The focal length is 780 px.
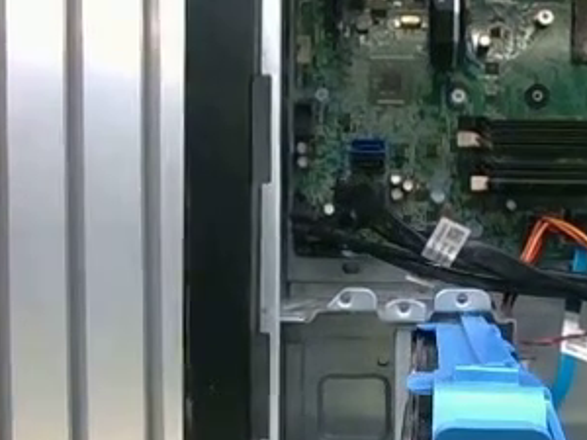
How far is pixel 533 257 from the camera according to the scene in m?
0.326

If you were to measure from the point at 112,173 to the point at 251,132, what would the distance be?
0.207m

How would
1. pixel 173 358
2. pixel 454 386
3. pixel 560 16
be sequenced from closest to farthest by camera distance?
pixel 454 386 < pixel 560 16 < pixel 173 358

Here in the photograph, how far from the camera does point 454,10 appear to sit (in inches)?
12.22

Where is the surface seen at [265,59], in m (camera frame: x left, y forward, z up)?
(0.008, 0.237, 0.047)

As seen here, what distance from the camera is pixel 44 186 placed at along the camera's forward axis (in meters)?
0.429

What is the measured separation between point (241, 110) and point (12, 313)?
24.9cm

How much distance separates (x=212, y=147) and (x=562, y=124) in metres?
0.201

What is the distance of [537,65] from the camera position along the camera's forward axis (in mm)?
372

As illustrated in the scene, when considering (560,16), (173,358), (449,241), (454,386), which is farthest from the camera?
(173,358)

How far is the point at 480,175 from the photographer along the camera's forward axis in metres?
0.358

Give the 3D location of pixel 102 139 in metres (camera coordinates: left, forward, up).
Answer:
(0.096, 0.425, 0.041)

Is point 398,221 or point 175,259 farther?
point 175,259

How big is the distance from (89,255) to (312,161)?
12.9 cm

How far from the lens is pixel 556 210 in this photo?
359 mm

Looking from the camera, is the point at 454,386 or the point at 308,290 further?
the point at 308,290

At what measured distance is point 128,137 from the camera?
0.423m

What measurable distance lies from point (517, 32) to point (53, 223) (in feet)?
0.838

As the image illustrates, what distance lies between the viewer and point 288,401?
1.299 feet

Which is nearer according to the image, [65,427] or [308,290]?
[308,290]

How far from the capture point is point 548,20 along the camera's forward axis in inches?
14.52

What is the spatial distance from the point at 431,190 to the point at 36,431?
240 mm

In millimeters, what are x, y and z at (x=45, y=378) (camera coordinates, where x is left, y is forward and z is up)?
(127, 423, -83)
